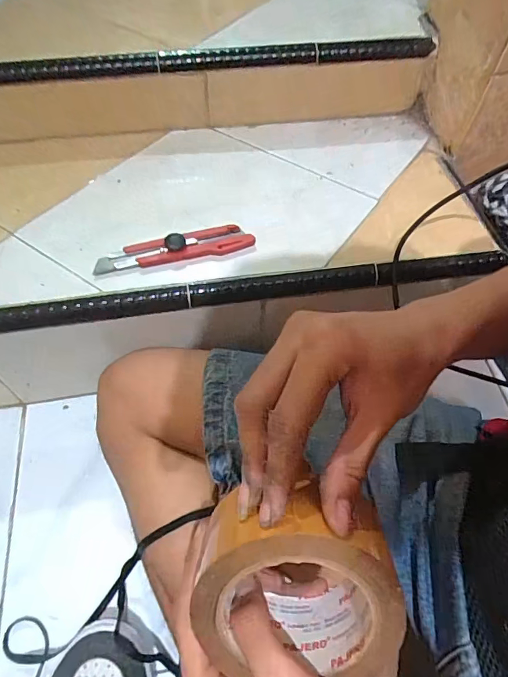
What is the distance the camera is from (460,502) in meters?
0.319

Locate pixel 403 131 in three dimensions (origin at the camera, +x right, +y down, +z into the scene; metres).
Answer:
(0.214, -0.296, 0.603)

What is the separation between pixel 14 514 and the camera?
0.452 meters

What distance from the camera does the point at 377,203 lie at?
0.513 metres

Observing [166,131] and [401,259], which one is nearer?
[401,259]

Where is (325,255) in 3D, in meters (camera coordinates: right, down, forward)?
(0.078, -0.090, 0.459)

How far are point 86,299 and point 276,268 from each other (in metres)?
0.193

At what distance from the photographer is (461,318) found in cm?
24.1

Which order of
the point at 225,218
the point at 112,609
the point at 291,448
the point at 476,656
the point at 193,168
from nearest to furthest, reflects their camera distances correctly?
the point at 291,448
the point at 476,656
the point at 112,609
the point at 225,218
the point at 193,168

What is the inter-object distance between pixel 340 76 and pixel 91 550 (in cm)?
64.0

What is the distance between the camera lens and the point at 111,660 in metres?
0.356

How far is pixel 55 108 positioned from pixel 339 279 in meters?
0.408

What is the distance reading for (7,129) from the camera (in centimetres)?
53.9

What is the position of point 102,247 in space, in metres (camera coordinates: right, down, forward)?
(-0.161, -0.097, 0.450)

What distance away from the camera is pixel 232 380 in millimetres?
396

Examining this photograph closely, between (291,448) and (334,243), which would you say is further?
(334,243)

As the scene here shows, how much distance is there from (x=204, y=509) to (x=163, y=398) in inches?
4.11

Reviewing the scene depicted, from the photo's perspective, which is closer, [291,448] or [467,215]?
[291,448]

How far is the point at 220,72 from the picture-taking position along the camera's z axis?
52.2cm

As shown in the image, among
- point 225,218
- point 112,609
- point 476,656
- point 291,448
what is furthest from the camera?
point 225,218

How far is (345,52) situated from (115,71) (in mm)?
292

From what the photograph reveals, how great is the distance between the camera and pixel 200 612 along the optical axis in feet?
0.691

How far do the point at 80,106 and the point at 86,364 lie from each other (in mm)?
320
